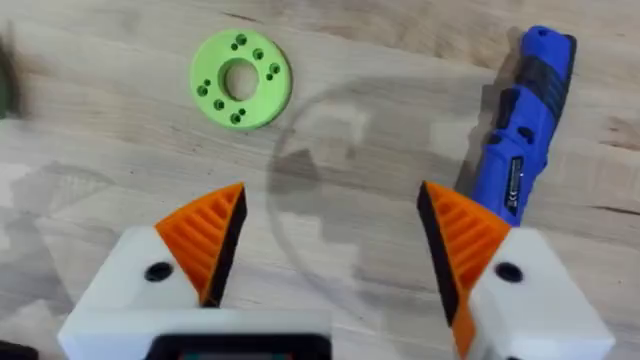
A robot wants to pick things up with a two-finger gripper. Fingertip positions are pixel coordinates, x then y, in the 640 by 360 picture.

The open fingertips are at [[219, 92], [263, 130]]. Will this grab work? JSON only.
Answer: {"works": false, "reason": "finger_hits_object"}

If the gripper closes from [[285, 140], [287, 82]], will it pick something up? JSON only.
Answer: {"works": false, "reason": "finger_hits_object"}

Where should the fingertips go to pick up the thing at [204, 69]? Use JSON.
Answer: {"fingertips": [[243, 80], [263, 24]]}

